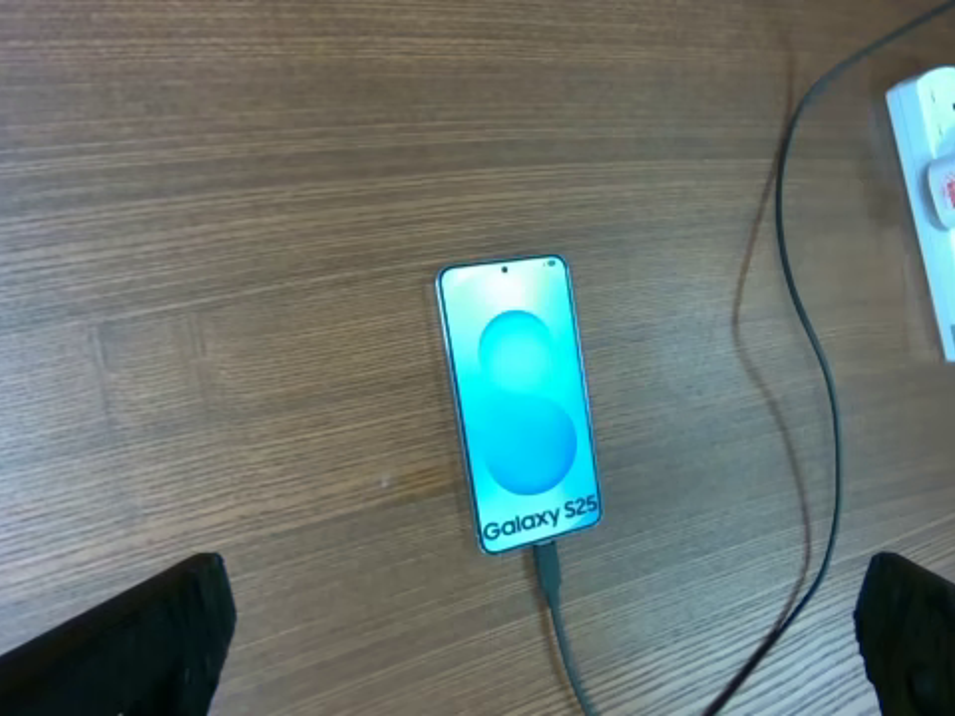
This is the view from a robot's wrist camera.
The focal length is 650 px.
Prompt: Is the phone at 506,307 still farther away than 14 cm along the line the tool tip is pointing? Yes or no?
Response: Yes

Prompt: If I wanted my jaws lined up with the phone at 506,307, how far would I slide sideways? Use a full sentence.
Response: The horizontal offset in the image from the tool tip to the phone at 506,307 is 2.2 cm to the left.

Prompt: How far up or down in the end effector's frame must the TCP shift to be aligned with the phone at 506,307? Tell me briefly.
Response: Go 4.7 cm down.

